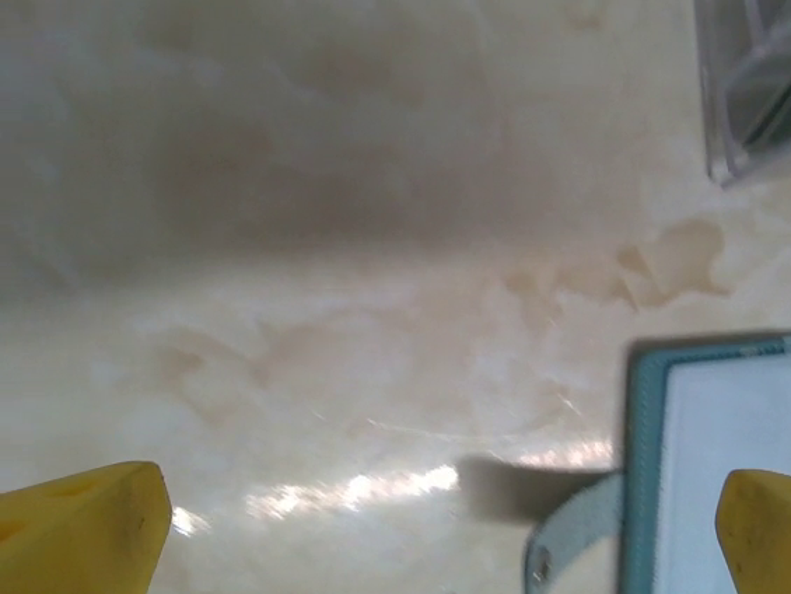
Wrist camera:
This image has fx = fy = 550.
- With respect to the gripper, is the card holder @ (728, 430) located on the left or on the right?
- Right for the card holder @ (728, 430).
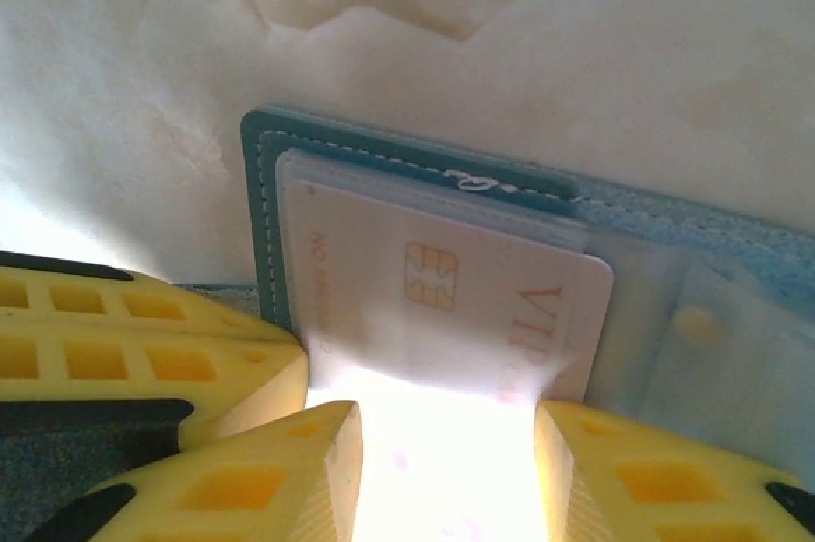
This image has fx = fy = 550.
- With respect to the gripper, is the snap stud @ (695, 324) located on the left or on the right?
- Right for the snap stud @ (695, 324).
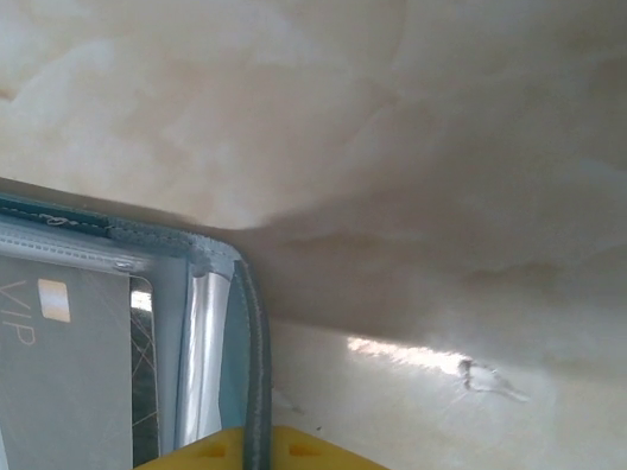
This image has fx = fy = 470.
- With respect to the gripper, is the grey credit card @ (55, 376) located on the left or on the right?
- Left for the grey credit card @ (55, 376).
